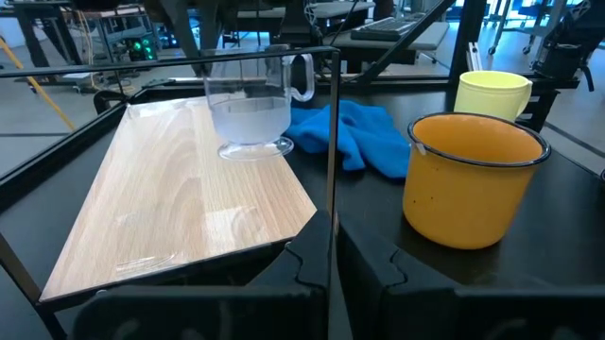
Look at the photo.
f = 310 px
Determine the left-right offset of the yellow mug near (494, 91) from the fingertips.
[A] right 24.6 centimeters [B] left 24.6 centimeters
[A]
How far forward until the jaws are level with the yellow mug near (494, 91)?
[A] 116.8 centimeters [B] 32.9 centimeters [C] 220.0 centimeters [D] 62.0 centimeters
[B]
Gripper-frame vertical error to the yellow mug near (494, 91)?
up 1.9 centimeters
